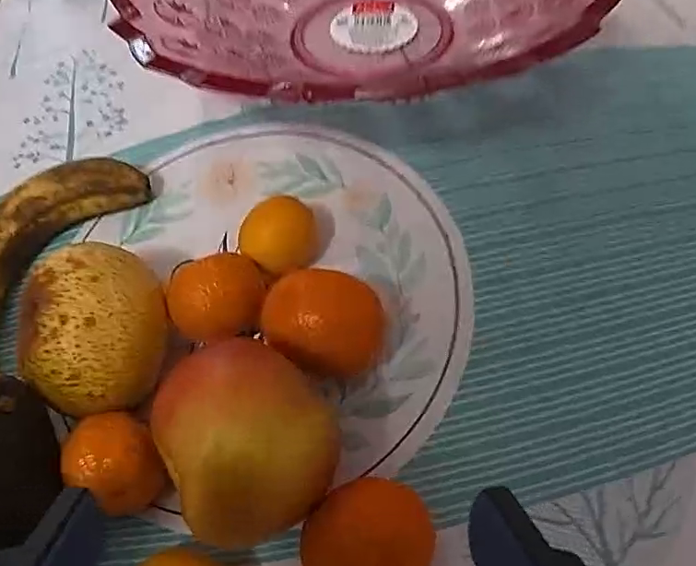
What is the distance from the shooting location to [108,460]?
0.588ft

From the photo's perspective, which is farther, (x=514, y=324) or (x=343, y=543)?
(x=514, y=324)

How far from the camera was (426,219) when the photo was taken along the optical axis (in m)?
0.255

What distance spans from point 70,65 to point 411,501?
371 millimetres

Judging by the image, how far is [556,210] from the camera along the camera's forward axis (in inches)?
9.85

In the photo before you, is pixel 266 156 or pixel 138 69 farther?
pixel 138 69

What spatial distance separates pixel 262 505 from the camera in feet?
0.504

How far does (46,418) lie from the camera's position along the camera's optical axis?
18.4cm

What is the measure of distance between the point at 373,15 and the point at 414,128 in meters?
0.102

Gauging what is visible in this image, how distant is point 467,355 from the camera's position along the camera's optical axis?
22.2cm

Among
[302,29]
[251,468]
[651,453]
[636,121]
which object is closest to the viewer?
[251,468]

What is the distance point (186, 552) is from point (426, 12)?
0.326 meters

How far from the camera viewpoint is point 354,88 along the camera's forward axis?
0.205m

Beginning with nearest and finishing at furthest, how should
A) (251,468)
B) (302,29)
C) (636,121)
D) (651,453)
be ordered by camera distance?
(251,468)
(651,453)
(636,121)
(302,29)

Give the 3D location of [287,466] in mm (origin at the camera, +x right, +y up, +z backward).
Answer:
(-17, -53, -155)

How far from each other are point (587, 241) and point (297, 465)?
167 millimetres

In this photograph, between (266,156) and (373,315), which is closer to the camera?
(373,315)

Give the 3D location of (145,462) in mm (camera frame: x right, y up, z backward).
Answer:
(-72, -64, -185)

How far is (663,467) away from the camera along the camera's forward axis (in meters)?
0.190

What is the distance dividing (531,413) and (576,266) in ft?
0.232

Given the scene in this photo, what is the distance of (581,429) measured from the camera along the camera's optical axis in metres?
0.202

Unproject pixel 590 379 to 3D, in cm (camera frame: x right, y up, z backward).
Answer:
(9.9, -3.7, -21.1)

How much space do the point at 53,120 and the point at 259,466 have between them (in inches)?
11.56
